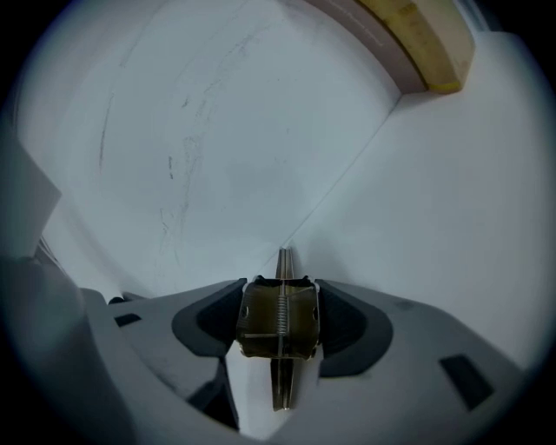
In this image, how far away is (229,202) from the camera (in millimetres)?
149

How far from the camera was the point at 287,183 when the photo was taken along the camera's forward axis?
14.4cm

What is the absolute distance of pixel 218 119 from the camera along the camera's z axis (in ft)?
0.330

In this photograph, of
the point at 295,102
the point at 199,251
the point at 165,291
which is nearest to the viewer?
the point at 295,102

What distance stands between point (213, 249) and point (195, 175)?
0.112m

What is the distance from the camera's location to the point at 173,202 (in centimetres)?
13.8

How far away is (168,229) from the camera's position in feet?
0.516

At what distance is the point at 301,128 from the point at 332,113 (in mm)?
37

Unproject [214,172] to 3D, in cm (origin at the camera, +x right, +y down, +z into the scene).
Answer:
(-6.9, -5.0, 12.8)

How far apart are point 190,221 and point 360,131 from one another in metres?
0.235

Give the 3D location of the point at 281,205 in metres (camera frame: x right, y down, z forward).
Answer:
(0.004, -0.017, 0.158)

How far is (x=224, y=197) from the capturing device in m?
0.145

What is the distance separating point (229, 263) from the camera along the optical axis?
0.205m

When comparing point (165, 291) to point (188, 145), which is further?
point (165, 291)

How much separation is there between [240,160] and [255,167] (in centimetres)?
1.8

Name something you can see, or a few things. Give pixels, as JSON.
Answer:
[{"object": "brass-coloured metal spring clip", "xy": [279, 323]}]

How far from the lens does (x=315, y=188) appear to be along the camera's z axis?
0.490 ft

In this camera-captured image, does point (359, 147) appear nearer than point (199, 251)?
Yes
